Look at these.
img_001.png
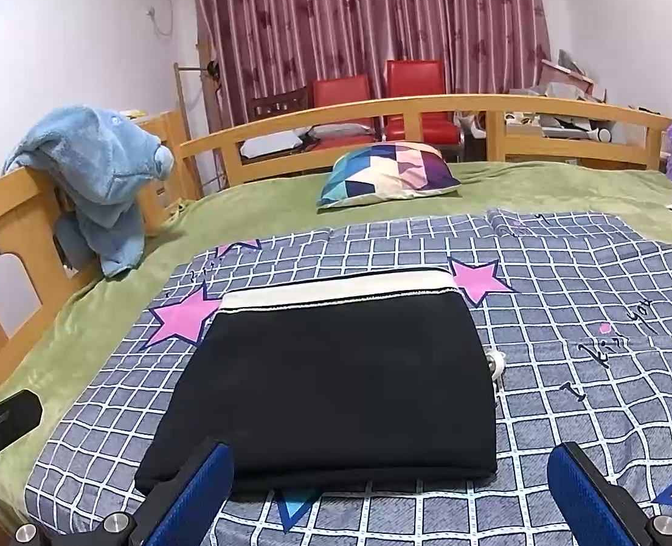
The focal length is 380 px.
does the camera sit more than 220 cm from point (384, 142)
nope
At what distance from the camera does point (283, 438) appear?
28.9 cm
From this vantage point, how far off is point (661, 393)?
25.9 cm
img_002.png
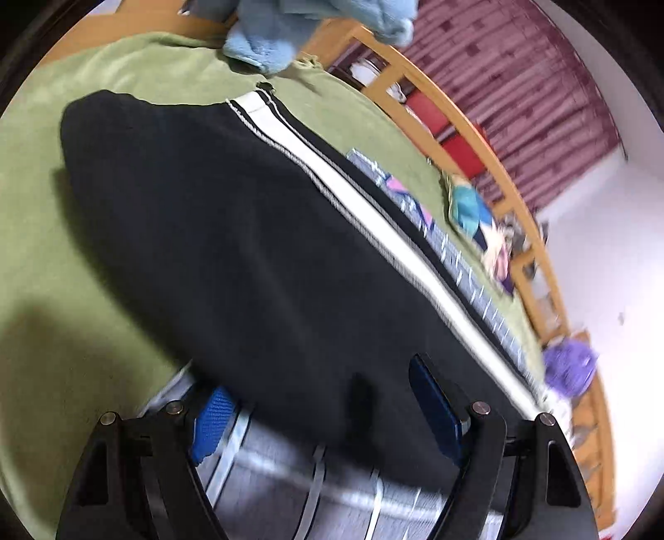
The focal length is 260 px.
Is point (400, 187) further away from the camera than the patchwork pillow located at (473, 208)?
nope
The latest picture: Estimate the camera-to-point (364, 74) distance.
123.7 cm
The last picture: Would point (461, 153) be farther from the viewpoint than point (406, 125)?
yep
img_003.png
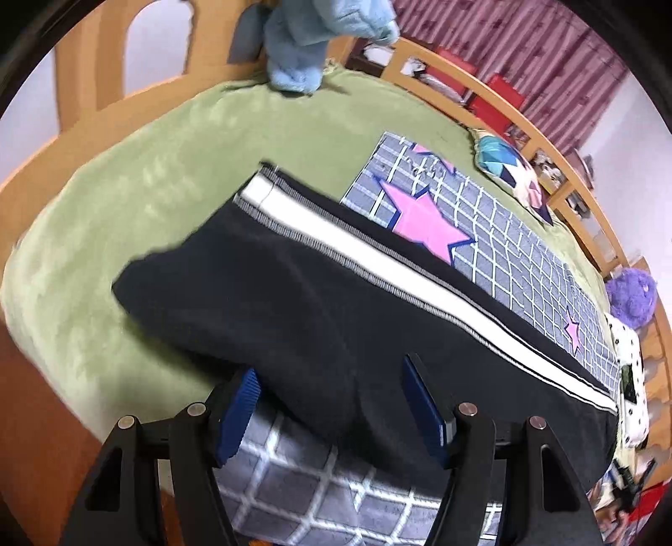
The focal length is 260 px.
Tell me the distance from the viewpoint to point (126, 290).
13.8 cm
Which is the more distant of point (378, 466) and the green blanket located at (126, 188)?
the green blanket located at (126, 188)
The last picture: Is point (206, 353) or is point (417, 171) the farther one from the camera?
point (417, 171)
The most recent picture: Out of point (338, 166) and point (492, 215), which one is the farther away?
point (492, 215)
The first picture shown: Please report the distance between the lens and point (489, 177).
103.1 cm
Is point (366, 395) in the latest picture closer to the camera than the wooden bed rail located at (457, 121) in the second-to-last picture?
yep
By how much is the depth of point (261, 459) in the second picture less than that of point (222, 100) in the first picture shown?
245.3 cm
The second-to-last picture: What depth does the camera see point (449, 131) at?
161.1 cm
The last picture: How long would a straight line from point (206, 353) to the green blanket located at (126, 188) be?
20.6 cm
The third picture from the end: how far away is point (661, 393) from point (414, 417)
26.7 cm
